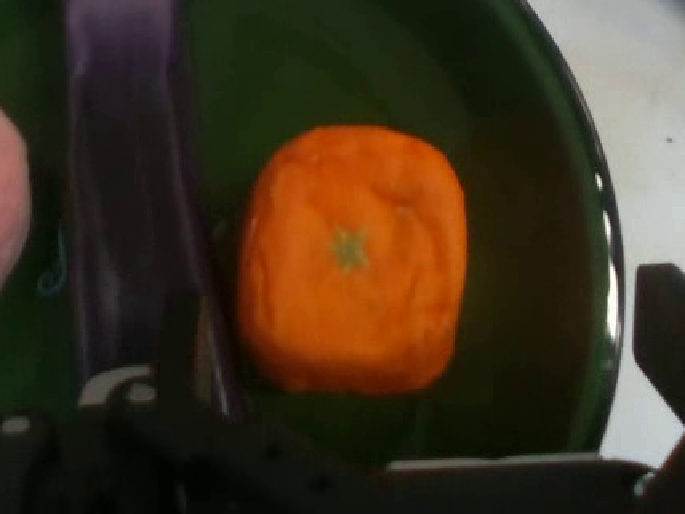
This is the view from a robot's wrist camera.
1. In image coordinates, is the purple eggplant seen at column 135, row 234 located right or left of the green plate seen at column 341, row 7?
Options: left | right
left
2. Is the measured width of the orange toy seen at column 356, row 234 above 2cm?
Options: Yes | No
Yes
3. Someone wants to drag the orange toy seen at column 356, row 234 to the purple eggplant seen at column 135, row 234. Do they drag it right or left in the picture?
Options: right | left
left
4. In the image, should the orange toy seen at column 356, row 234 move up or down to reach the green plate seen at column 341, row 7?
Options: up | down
up
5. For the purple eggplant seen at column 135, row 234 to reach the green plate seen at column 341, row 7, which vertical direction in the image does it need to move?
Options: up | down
up
